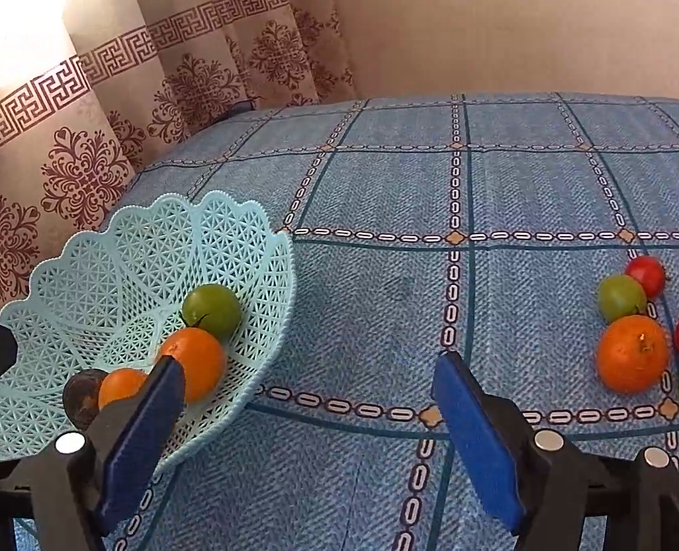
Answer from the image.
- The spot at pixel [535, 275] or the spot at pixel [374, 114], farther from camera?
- The spot at pixel [374, 114]
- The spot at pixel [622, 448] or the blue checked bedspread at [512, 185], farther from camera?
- The blue checked bedspread at [512, 185]
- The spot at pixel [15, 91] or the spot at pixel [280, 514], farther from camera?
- The spot at pixel [15, 91]
